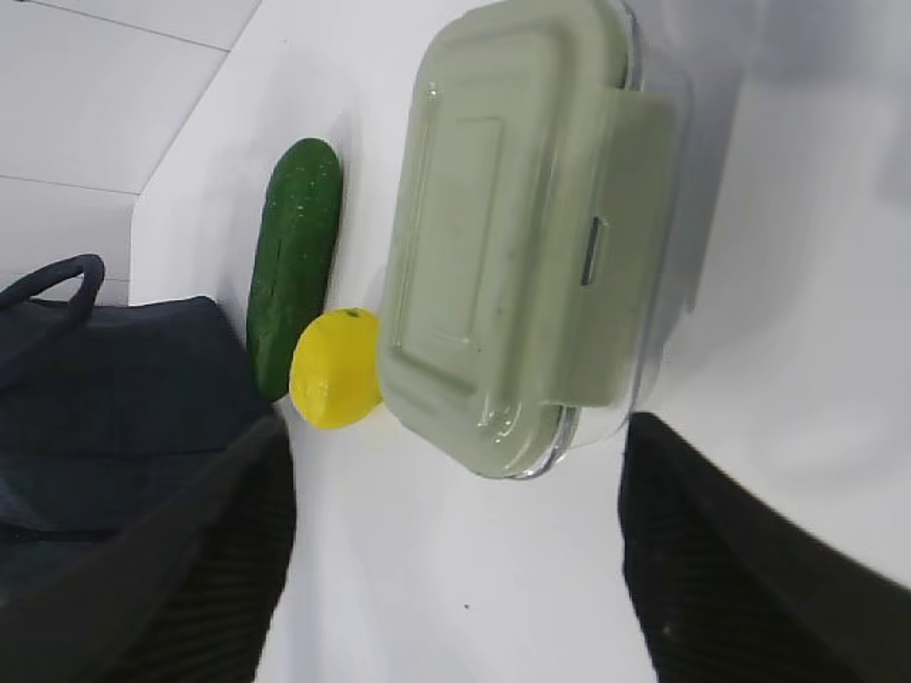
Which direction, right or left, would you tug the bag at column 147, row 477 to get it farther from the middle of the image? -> Left
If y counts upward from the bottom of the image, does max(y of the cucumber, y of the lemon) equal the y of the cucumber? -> Yes
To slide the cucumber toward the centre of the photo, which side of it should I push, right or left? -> Left
